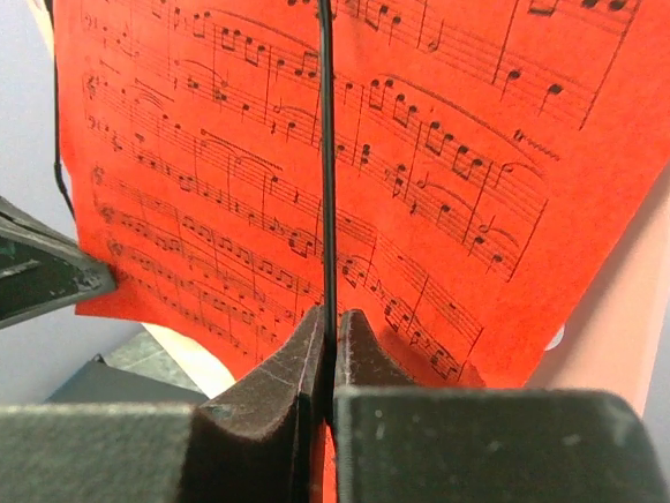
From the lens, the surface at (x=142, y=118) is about 192 millimetres away.
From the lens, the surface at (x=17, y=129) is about 798 millimetres away.
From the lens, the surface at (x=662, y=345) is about 518 millimetres away.
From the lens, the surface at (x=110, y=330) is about 994 millimetres away.
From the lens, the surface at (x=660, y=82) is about 90 millimetres away.
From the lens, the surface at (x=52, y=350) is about 917 millimetres away.
